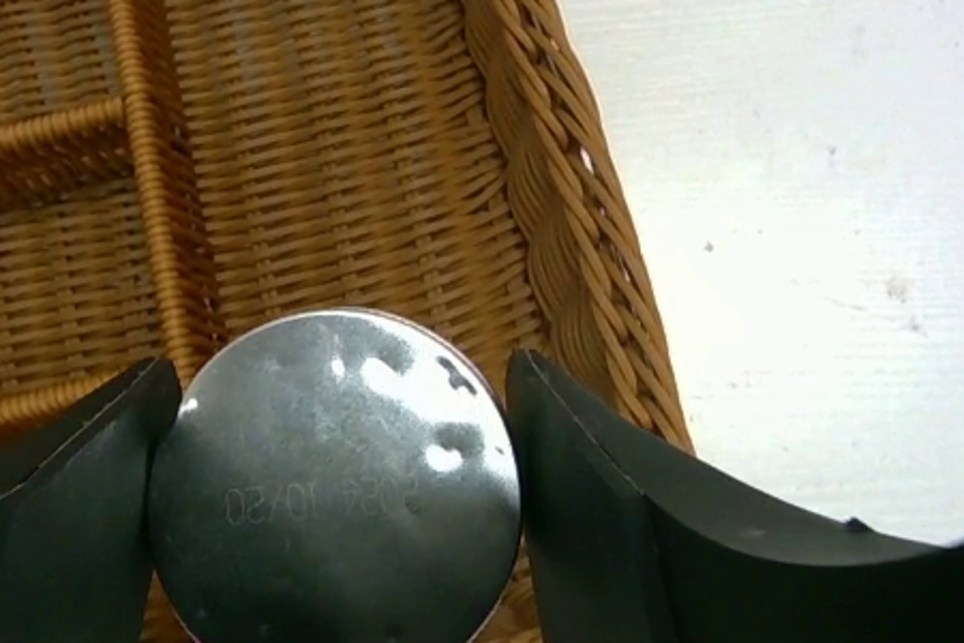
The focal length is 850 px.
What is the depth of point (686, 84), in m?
0.301
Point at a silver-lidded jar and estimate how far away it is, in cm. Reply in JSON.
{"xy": [335, 547], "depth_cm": 11.7}
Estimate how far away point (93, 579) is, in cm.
10.3
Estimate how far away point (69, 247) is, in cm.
30.2
